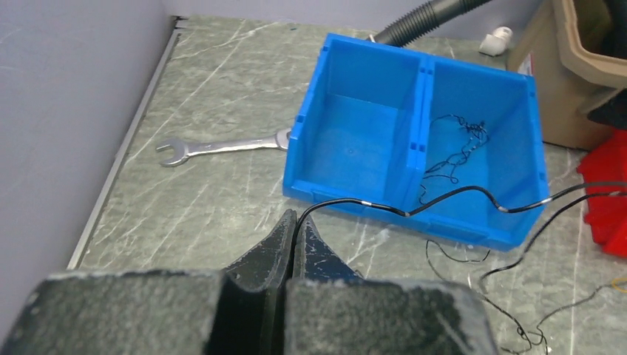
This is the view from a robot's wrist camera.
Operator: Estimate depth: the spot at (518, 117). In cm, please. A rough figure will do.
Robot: 44 centimeters
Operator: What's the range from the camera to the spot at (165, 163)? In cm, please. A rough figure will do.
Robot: 48 centimeters
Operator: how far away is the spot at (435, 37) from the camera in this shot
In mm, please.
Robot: 658 millimeters
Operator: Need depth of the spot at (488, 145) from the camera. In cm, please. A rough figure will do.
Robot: 52 centimeters
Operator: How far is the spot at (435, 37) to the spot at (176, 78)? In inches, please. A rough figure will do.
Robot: 20 inches
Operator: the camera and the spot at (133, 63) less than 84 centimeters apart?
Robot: Yep
